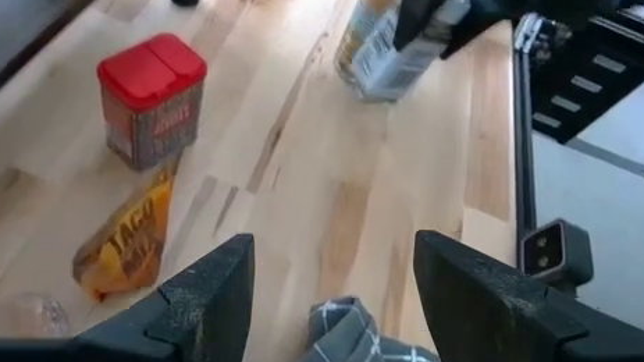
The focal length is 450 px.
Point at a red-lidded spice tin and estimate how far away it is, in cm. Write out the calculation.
Pixel: (150, 77)
Edges: (106, 123), (203, 78)
Size in pixels = sqrt((203 - 106)^2 + (123 - 78)^2) = 107 px
Physical size ≈ 7.6 cm
Distance = focal length * physical size / size in pixels = 450 * 7.6 / 107 = 32.0 cm
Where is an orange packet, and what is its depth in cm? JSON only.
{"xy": [116, 262], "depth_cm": 24.0}
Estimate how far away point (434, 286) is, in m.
0.093
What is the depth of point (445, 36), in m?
0.351
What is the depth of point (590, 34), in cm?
62.8
